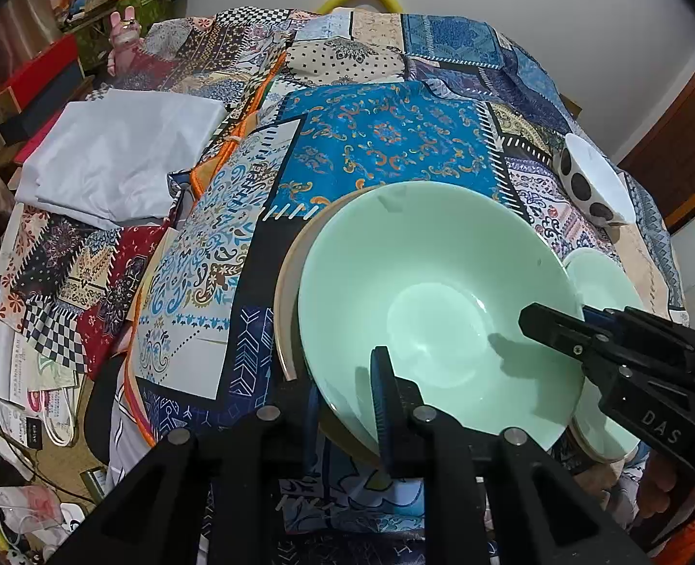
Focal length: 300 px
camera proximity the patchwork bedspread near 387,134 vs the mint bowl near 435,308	the mint bowl
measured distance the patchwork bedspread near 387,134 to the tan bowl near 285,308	0.210 m
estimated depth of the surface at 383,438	0.076 m
